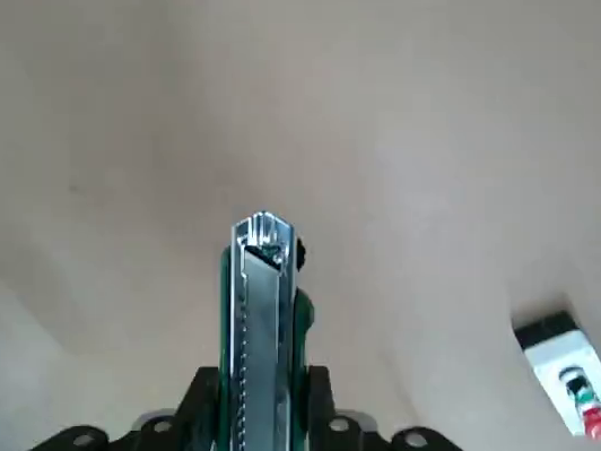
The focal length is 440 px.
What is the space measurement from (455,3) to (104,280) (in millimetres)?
498

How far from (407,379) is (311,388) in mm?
565

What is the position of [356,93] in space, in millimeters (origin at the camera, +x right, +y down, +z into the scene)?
(54, -128, 433)

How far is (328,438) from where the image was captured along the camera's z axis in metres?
0.101

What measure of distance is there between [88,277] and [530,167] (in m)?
0.538

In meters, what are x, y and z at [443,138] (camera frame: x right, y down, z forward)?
(0.145, -0.088, 0.454)

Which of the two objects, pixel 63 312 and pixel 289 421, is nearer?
pixel 289 421

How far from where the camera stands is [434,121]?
1.462 feet

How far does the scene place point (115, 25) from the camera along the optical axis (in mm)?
404

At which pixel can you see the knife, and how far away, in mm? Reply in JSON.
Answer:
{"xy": [260, 308], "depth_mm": 154}

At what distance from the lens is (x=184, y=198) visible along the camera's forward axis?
0.493 m

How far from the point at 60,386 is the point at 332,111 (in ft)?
1.956

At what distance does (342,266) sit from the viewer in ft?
1.765

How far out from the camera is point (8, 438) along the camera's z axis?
2.439 ft

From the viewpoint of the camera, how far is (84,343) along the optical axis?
615mm

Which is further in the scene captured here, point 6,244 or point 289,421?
point 6,244

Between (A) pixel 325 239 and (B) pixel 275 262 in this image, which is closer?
(B) pixel 275 262

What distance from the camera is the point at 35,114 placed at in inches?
17.56
